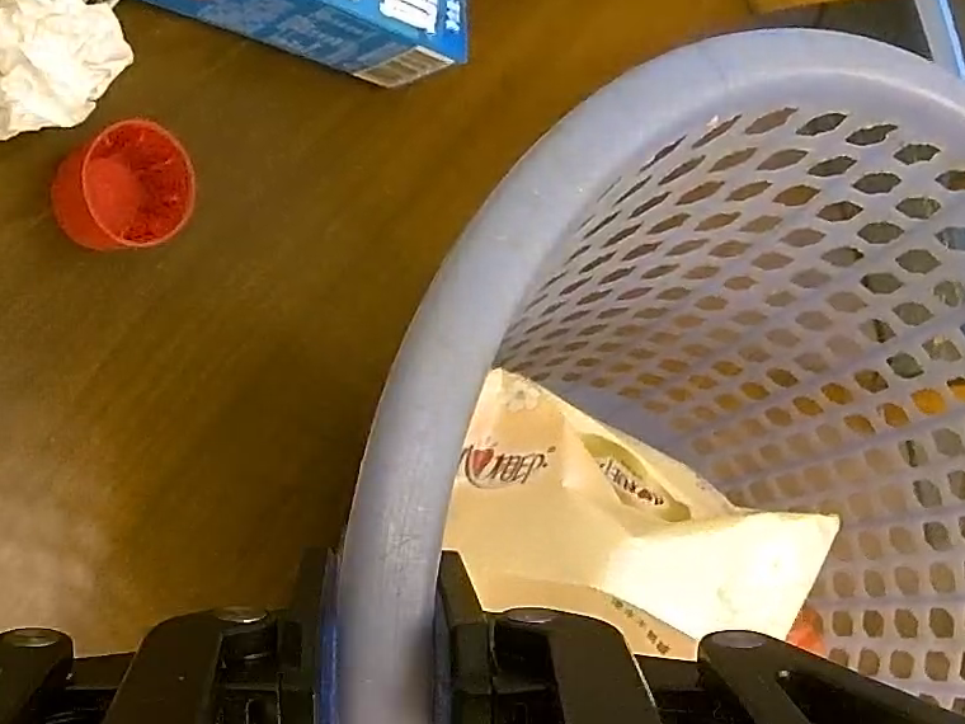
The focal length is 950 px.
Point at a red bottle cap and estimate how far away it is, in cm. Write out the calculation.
Position in the image: (123, 187)
Edge pixels: (67, 233), (184, 149)
Size in the image = √((184 - 67)² + (233 - 149)²) = 144 px
Real size ≈ 4.0 cm
Distance from the camera = focal length · real size / size in the image = 950 · 4.0 / 144 = 26.4 cm
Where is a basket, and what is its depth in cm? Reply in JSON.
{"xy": [786, 255], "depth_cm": 21.1}
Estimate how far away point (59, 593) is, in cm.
25.4
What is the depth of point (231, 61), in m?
0.29
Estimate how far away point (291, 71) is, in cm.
31.1
